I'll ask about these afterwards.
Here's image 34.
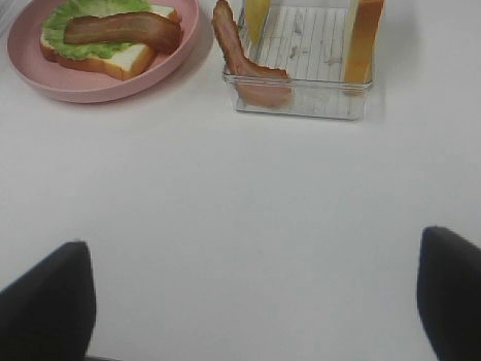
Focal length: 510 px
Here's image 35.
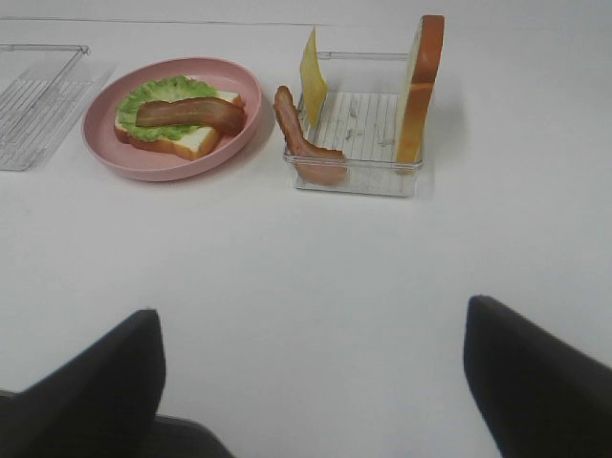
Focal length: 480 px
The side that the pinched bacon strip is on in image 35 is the left.
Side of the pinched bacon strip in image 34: left.
